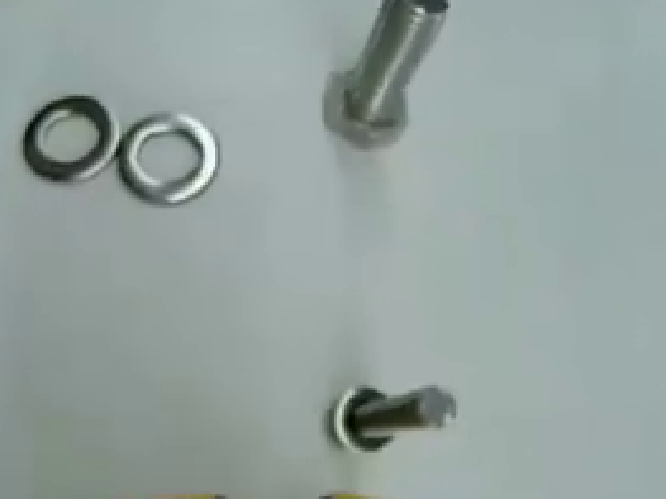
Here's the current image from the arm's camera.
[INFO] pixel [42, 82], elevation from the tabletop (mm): 0
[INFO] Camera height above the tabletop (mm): 162
